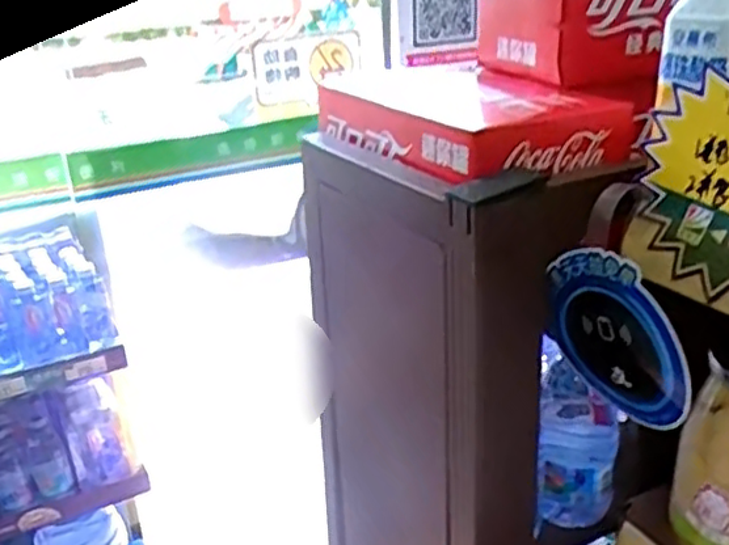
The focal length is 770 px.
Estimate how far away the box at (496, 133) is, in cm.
54.0
